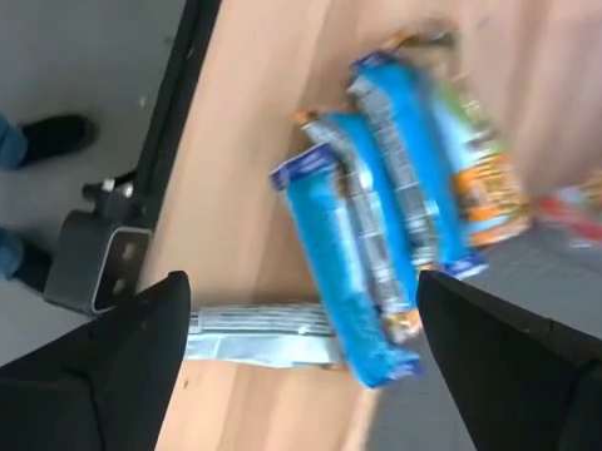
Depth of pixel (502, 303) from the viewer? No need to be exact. Depth: 3 in.
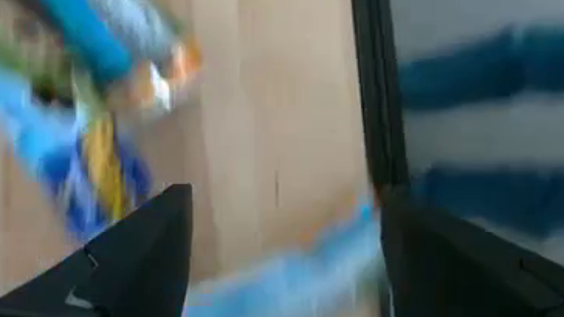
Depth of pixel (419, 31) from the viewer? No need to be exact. Depth: 44 in.
